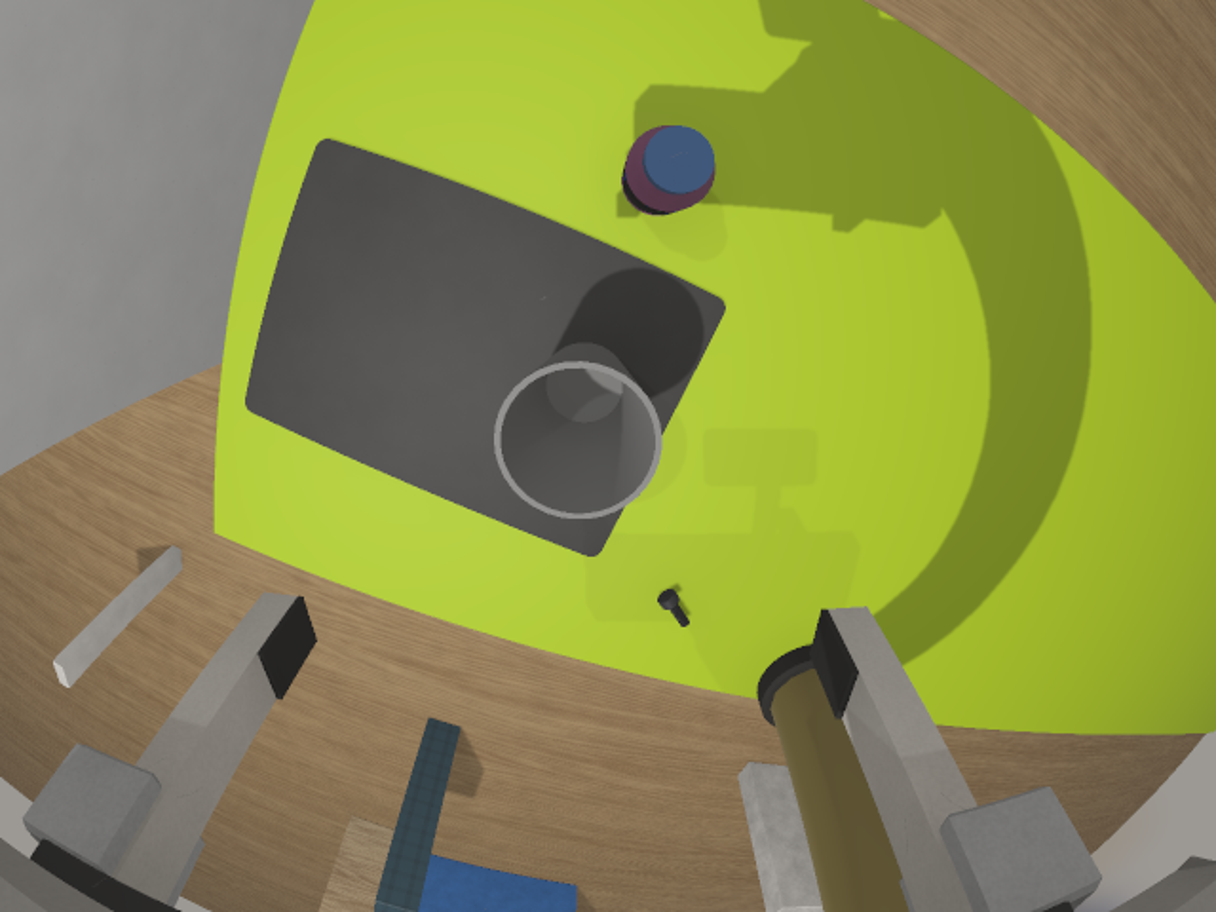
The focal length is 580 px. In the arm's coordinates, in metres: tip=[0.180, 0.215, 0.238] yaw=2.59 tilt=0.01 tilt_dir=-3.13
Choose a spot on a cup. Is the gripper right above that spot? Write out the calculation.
Cup: pixel (578, 436)
Where the gripper would land: (586, 356)
Gap right in the picture ≈ -0.005 m
Gap up in the picture ≈ -0.044 m
Picture right, in the arm's axes = (cos(yaw), sin(yaw)) = (cos(2.59), sin(2.59)) = (-0.852, 0.524)
Picture up, in the arm's axes = (-sin(yaw), cos(yaw)) = (-0.524, -0.852)
Move = gap right × picture right + gap up × picture up = -0.005 × (-0.852, 0.524) + (-0.044) × (-0.524, -0.852) = (0.027, 0.035) m
New position = tip + move = (0.180, 0.215) + (0.027, 0.035) = (0.207, 0.250) m
Length of the move = √(0.027² + 0.035²) = 0.044 m
Lined up (within 0.02 m)? 0.044 ≥ 0.02, so no
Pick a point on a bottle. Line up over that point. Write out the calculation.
Bottle: pixel (669, 170)
Where the gripper would land: (586, 356)
Gap right in the picture ≈ 0.037 m
Gap up in the picture ≈ 0.104 m
Picture right, in the arm's axes = (cos(yaw), sin(yaw)) = (cos(2.59), sin(2.59)) = (-0.852, 0.524)
Picture up, in the arm's axes = (-sin(yaw), cos(yaw)) = (-0.524, -0.852)
Move = gap right × picture right + gap up × picture up = 0.037 × (-0.852, 0.524) + 0.104 × (-0.524, -0.852) = (-0.086, -0.069) m
New position = tip + move = (0.180, 0.215) + (-0.086, -0.069) = (0.094, 0.146) m
Length of the move = √((-0.086)² + (-0.069)²) = 0.110 m
Lined up to begin with (within 0.02 m)? 0.110 ≥ 0.02, so no
